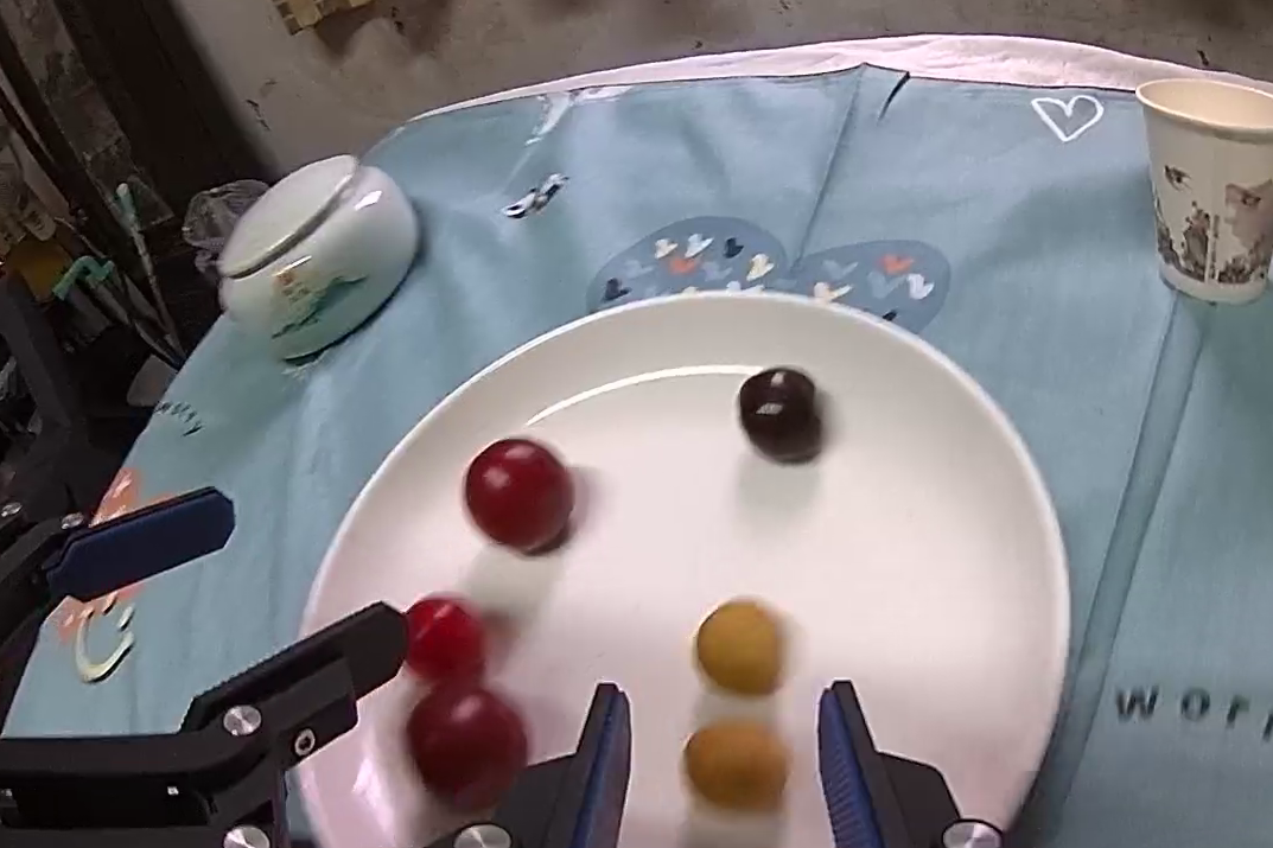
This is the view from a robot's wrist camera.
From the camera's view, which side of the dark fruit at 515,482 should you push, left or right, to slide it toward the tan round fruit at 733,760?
left
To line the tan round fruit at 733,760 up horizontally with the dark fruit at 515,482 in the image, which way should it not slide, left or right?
right
